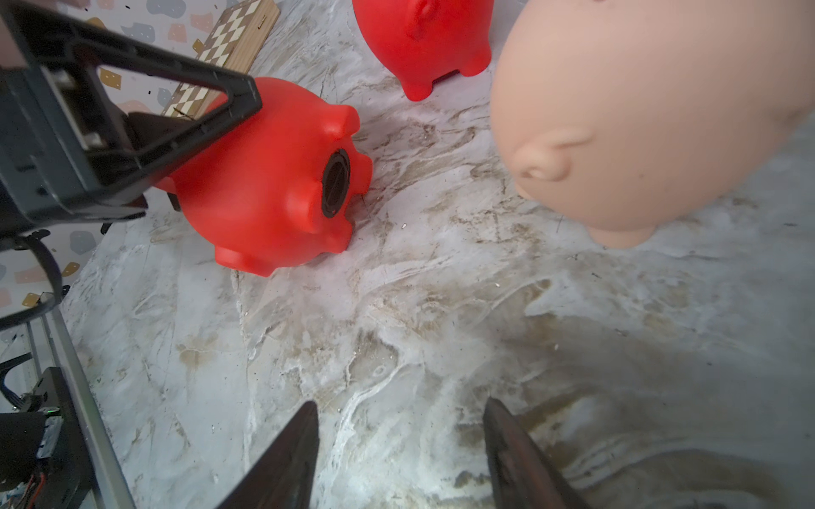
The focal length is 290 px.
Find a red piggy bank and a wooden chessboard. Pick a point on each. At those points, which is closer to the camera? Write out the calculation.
Red piggy bank: pixel (425, 37), depth ≈ 18.8 cm
Wooden chessboard: pixel (239, 34), depth ≈ 41.9 cm
Depths: 18.8 < 41.9
Closer to the camera: red piggy bank
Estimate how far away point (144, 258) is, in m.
0.36
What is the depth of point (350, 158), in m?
0.19
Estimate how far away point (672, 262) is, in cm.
13.2
